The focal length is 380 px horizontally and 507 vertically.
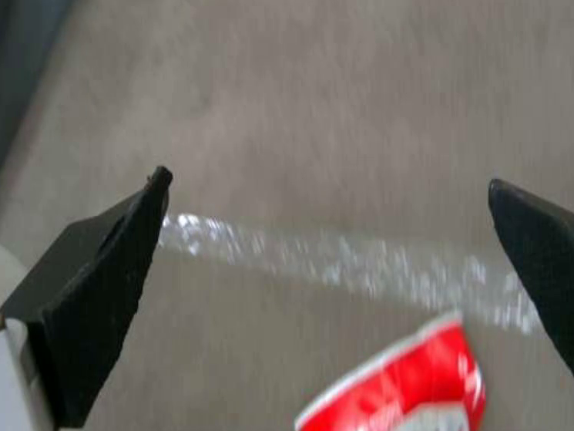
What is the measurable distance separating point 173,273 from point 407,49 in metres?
0.342

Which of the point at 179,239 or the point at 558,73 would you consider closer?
the point at 558,73

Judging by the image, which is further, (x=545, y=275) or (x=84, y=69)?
(x=84, y=69)

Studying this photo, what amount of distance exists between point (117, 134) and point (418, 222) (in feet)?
1.528

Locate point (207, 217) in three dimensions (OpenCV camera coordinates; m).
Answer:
(-0.097, 0.002, 0.470)

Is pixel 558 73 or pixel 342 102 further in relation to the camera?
pixel 342 102

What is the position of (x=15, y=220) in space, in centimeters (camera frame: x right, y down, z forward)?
(-44.5, 0.5, 63.6)

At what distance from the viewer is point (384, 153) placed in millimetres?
403

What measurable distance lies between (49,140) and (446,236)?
2.147 feet

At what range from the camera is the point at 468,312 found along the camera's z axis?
324 millimetres

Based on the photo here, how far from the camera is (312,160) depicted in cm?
43.6

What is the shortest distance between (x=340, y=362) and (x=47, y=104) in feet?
2.151

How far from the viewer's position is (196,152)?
513 millimetres

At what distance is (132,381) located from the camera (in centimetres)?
44.1

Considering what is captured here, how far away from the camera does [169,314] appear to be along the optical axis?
0.449 m

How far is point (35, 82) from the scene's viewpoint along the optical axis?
746mm

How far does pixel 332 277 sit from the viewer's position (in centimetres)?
38.4

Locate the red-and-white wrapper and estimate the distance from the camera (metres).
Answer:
(408, 390), 0.297 metres
